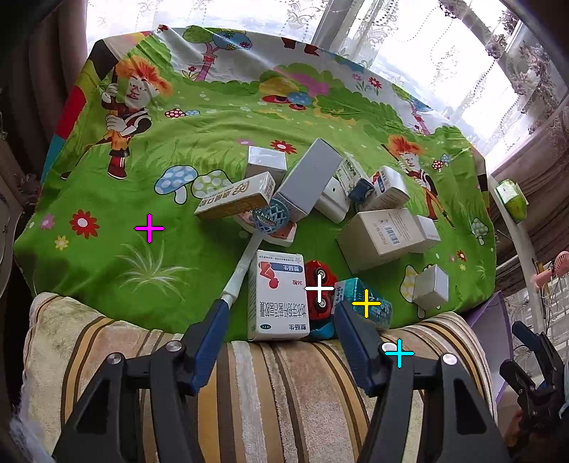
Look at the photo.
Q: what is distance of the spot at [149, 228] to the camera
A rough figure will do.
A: Roughly 18 cm from the viewpoint.
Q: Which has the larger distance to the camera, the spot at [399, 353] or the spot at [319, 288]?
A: The spot at [319, 288] is farther.
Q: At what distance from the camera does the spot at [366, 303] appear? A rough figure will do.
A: I'd estimate 17 cm.
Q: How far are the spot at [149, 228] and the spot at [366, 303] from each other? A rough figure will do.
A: Just about 21 cm.
